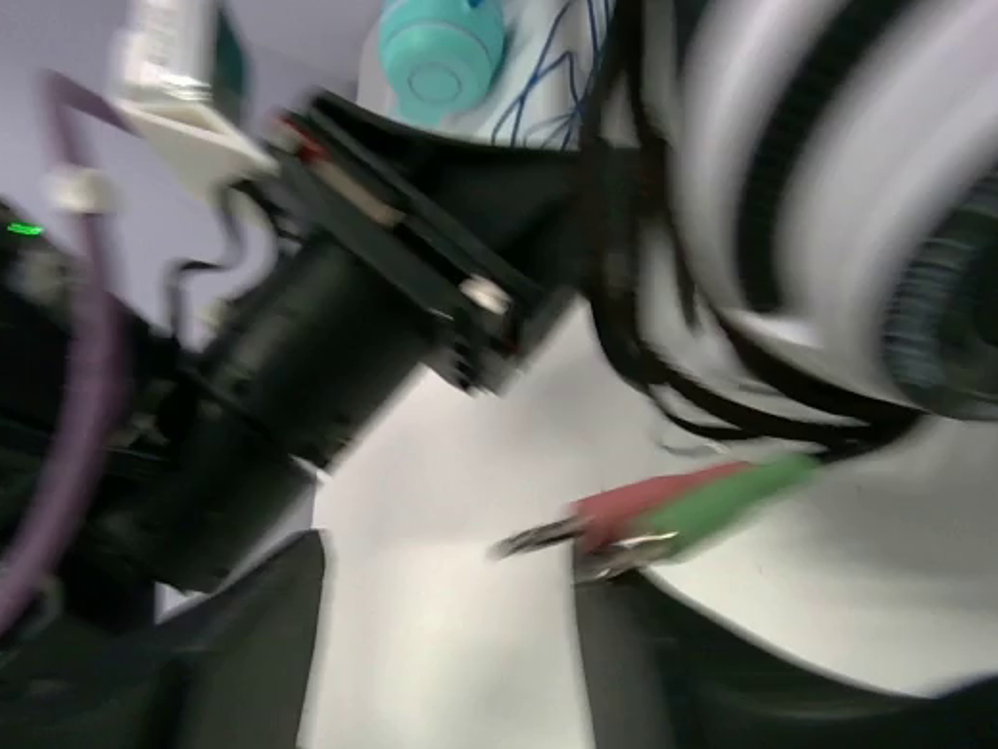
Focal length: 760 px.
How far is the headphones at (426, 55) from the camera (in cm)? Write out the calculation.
Real size ≈ 7.5 cm
Edges: (380, 55), (501, 55)
Apparent size = 501 - 380 = 121 px
Depth = focal length × real size / apparent size = 760 × 7.5 / 121 = 47.1 cm
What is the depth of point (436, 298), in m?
0.211
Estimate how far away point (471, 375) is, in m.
0.250
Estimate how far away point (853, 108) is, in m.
0.087
